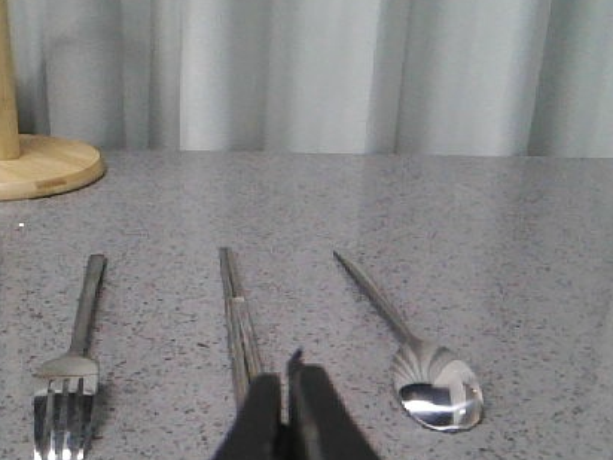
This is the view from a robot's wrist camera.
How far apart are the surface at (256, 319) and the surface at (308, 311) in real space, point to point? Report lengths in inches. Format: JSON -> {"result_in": 1}
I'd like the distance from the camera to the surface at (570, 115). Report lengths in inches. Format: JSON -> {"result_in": 28}
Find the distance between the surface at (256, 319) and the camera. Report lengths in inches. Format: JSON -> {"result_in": 15}
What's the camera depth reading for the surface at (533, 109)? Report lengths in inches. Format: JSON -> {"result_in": 28}
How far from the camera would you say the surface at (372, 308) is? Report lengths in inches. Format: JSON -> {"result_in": 15}
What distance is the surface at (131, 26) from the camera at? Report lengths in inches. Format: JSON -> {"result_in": 25}
